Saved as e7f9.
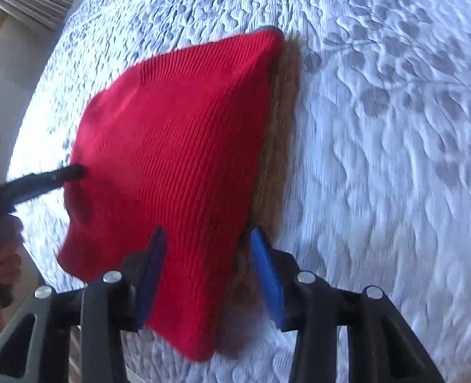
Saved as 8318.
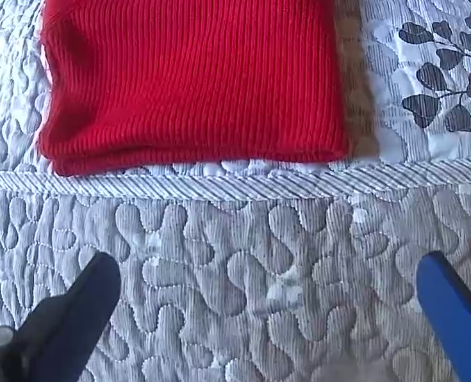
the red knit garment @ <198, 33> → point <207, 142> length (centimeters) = 8.5
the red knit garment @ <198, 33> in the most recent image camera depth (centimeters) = 26.6
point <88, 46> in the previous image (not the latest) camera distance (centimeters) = 42.5
